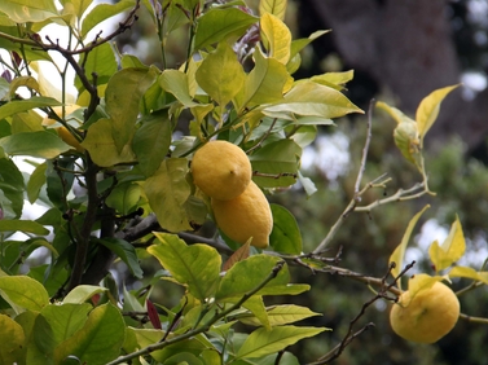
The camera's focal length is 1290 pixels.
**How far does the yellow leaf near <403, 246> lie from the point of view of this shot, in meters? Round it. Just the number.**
1.58

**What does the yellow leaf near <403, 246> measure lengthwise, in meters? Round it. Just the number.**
0.10

